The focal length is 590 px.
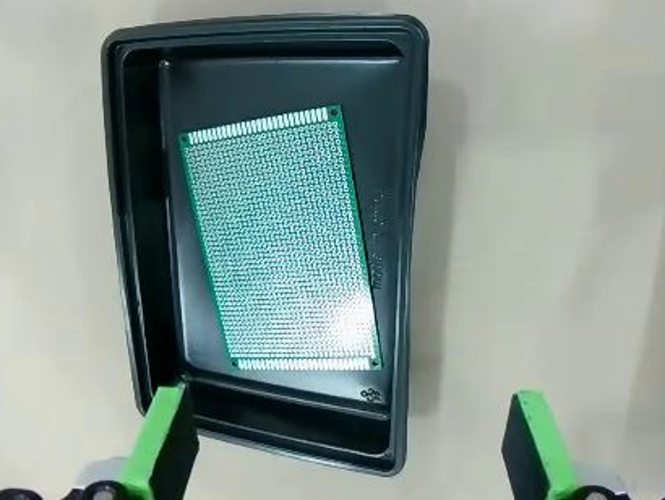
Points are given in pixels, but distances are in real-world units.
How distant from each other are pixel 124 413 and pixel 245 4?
0.795 feet

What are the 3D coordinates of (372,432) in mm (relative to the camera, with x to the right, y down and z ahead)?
(18, 84, 259)

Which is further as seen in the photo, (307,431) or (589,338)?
(307,431)

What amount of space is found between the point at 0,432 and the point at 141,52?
0.323 meters

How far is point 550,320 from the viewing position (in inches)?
9.21

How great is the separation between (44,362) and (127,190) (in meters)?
0.164

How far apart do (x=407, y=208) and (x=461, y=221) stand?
0.038 m

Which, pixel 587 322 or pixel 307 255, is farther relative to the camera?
pixel 307 255

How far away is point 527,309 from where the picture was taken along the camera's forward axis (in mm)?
236

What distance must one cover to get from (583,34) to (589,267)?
3.69 inches

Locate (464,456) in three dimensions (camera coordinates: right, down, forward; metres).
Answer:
(0.064, 0.101, 0.265)

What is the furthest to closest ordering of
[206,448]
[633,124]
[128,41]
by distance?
[206,448] → [128,41] → [633,124]

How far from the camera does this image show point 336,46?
218 millimetres

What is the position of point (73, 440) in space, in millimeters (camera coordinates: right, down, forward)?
(-176, 130, 353)

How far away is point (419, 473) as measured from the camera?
0.276 meters

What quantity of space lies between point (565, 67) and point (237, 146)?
0.470 ft

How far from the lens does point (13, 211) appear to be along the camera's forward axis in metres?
0.311

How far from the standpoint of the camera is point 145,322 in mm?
269

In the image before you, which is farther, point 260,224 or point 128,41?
point 260,224

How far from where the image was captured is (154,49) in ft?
0.749

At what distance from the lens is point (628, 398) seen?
0.232 meters

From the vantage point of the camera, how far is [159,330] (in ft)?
0.916

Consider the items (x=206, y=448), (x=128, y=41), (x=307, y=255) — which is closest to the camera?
(x=128, y=41)
